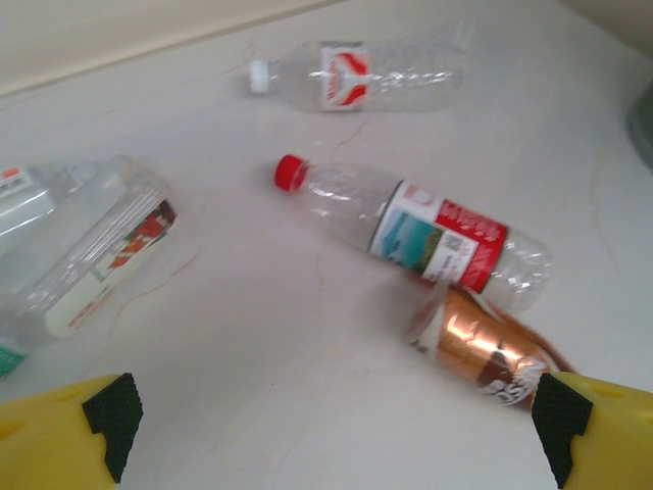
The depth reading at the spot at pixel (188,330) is 12.0 in.
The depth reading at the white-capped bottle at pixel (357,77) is 15.4 in.
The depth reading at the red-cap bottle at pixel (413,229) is 11.8 in.
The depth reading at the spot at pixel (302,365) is 11.6 in.
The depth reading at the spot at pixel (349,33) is 20.5 in.
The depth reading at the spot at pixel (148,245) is 12.0 in.
